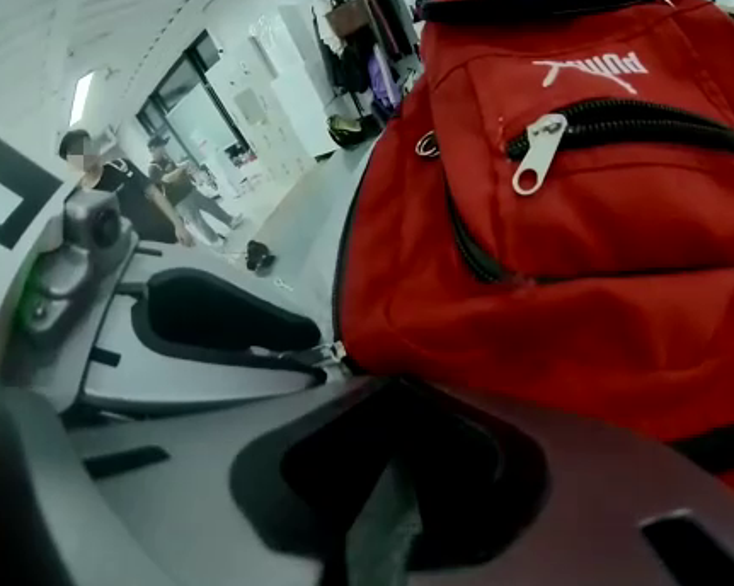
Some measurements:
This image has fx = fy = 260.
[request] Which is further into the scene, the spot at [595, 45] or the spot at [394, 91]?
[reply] Looks like the spot at [394, 91].
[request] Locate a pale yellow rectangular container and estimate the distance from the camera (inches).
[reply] I'd need a view that shows the pale yellow rectangular container, and this one doesn't.
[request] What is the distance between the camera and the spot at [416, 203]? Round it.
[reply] It's 6 inches away.
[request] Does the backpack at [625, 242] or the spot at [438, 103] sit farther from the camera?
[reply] The spot at [438, 103] sits farther back.
